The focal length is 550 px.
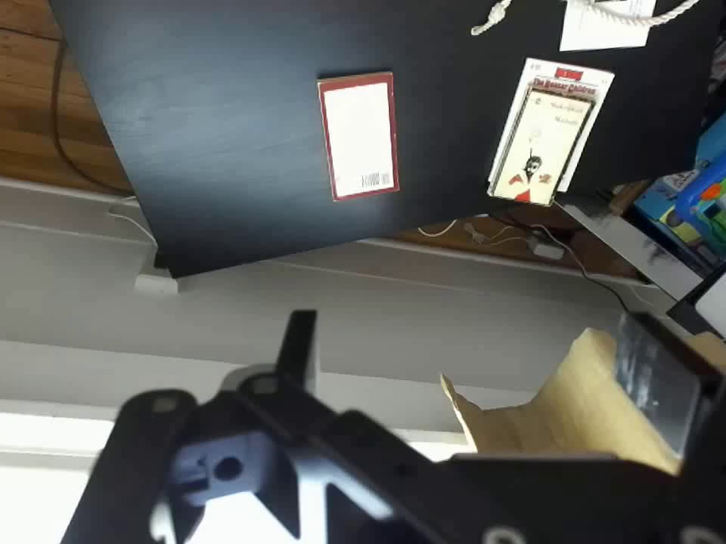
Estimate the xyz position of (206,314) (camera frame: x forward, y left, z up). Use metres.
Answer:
(1.050, 0.296, -0.081)

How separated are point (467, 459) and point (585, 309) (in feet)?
4.778

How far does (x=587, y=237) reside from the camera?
1.489m

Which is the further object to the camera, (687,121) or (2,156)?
(2,156)

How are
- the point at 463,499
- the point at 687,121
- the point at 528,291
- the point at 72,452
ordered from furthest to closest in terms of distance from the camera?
the point at 528,291 > the point at 687,121 > the point at 72,452 > the point at 463,499

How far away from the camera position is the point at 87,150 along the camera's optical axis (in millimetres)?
1194

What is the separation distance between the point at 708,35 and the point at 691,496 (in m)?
0.950

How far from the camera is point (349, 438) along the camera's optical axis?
0.091 m

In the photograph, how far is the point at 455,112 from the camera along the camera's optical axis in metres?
0.838

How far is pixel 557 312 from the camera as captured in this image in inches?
54.86

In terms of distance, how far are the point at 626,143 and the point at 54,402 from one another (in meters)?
0.937

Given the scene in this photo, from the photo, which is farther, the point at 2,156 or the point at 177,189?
the point at 2,156

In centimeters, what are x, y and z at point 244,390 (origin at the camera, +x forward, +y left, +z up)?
(11.3, 2.4, -2.4)

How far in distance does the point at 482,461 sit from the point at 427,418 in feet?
3.002

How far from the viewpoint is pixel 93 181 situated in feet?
4.036

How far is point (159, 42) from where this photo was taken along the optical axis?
73.4 centimetres

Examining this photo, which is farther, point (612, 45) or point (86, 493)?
point (612, 45)

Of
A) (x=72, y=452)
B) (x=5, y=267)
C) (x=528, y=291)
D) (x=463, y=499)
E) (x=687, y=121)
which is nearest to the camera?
(x=463, y=499)

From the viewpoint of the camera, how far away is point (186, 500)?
4.27 inches

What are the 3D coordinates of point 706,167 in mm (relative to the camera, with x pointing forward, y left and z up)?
(1003, -618, 188)

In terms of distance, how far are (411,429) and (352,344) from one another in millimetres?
219

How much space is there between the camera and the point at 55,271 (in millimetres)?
1033
